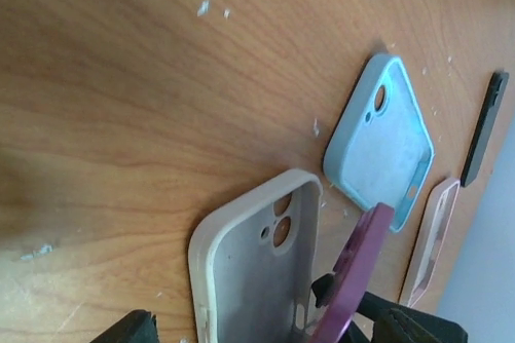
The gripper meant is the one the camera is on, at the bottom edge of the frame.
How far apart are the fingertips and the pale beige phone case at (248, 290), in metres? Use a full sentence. The distance from the fingertips to the pale beige phone case at (248, 290) is 0.090 metres.
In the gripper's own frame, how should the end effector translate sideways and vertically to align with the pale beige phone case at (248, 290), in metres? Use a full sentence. The alignment correction needed for the pale beige phone case at (248, 290) in the gripper's own frame is 0.008 metres to the left and 0.048 metres down.
